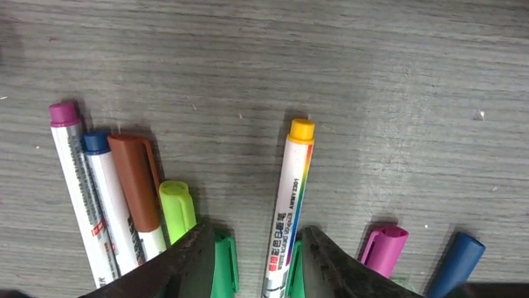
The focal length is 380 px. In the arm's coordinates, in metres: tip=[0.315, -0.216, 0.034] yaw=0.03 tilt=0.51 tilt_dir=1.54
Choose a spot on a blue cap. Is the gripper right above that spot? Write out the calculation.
Blue cap: pixel (94, 139)
Going straight down, the gripper lands at: (255, 212)
Offset right in the picture ≈ -0.061 m
Offset up in the picture ≈ 0.035 m
Picture right, in the arm's axes = (cos(yaw), sin(yaw)) = (cos(0.03), sin(0.03)) = (1.000, 0.030)
Picture up, in the arm's axes = (-sin(yaw), cos(yaw)) = (-0.030, 1.000)
Move = offset right * picture right + offset up * picture up = -0.061 * (1.000, 0.030) + 0.035 * (-0.030, 1.000) = (-0.062, 0.033) m
Target = tip + move = (0.315, -0.216) + (-0.062, 0.033) = (0.253, -0.183) m
Length of the move = sqrt((-0.062)^2 + 0.033^2) = 0.070 m
Lined up (within 0.02 m)? 0.070 >= 0.02, so no
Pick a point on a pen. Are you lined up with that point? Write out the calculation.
Pen: pixel (299, 140)
Going straight down, the gripper lands at: (255, 212)
Offset right in the picture ≈ 0.017 m
Offset up in the picture ≈ 0.035 m
Picture right, in the arm's axes = (cos(yaw), sin(yaw)) = (cos(0.03), sin(0.03)) = (1.000, 0.030)
Picture up, in the arm's axes = (-sin(yaw), cos(yaw)) = (-0.030, 1.000)
Move = offset right * picture right + offset up * picture up = 0.017 * (1.000, 0.030) + 0.035 * (-0.030, 1.000) = (0.016, 0.036) m
Target = tip + move = (0.315, -0.216) + (0.016, 0.036) = (0.331, -0.180) m
Length of the move = sqrt(0.016^2 + 0.036^2) = 0.039 m
Lined up (within 0.02 m)? 0.039 >= 0.02, so no
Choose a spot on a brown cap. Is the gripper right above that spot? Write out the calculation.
Brown cap: pixel (133, 156)
Going straight down, the gripper lands at: (255, 212)
Offset right in the picture ≈ -0.047 m
Offset up in the picture ≈ 0.028 m
Picture right, in the arm's axes = (cos(yaw), sin(yaw)) = (cos(0.03), sin(0.03)) = (1.000, 0.030)
Picture up, in the arm's axes = (-sin(yaw), cos(yaw)) = (-0.030, 1.000)
Move = offset right * picture right + offset up * picture up = -0.047 * (1.000, 0.030) + 0.028 * (-0.030, 1.000) = (-0.048, 0.027) m
Target = tip + move = (0.315, -0.216) + (-0.048, 0.027) = (0.267, -0.189) m
Length of the move = sqrt((-0.048)^2 + 0.027^2) = 0.055 m
Lined up (within 0.02 m)? 0.055 >= 0.02, so no
